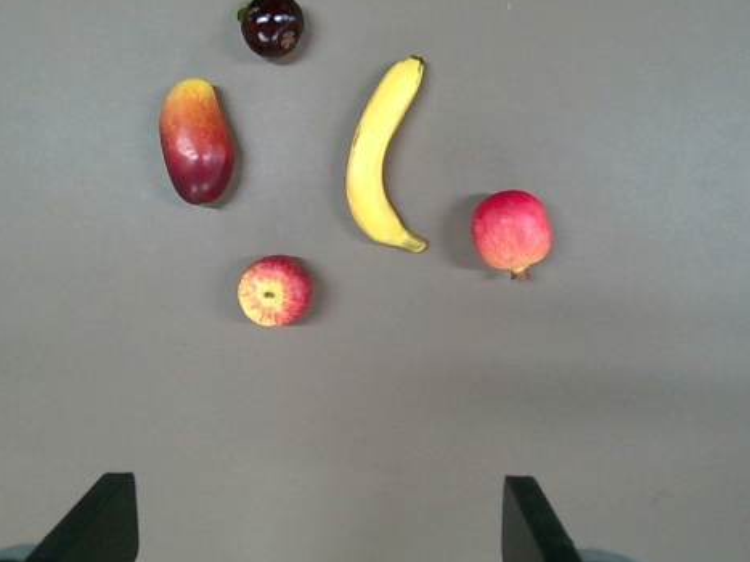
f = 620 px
[request] Wider than 40 millimetres? I mean the apple near [277, 286].
[reply] yes
[request] How far off is the apple near [277, 286] from the banana near [373, 211]? In mm, please. Reply in plain English.
[reply] That's roughly 120 millimetres.
